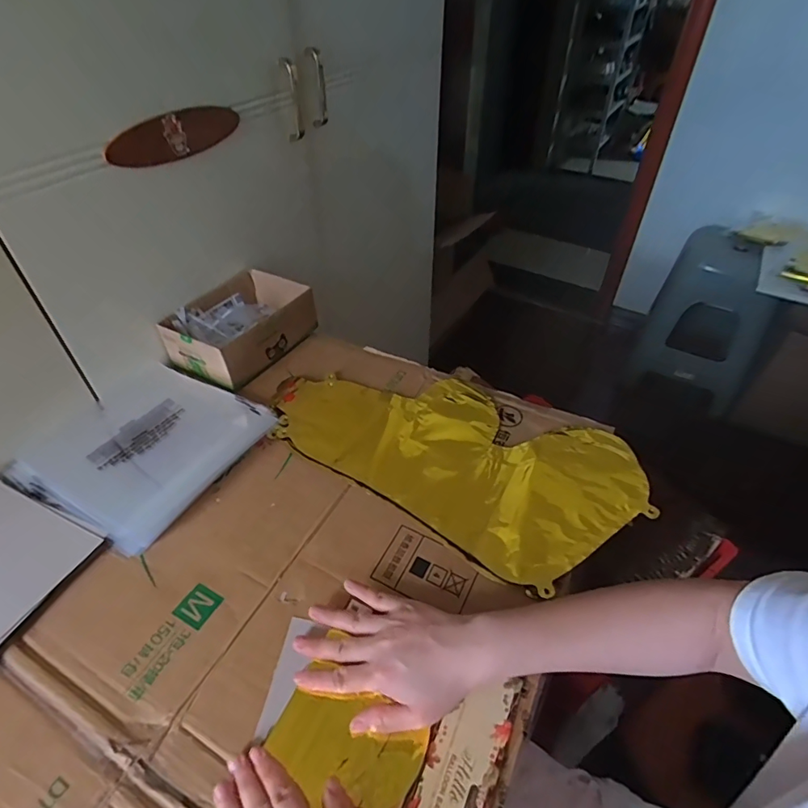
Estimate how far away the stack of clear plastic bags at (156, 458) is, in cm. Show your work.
Opposite edges: (4, 477), (275, 418)
Actual size ≈ 32.7 cm
Apparent size = √((275 - 4)² + (477 - 418)²) = 277 px
Focal length ≈ 480 px
Depth = focal length × actual size / apparent size = 480 × 32.7 / 277 = 56.7 cm
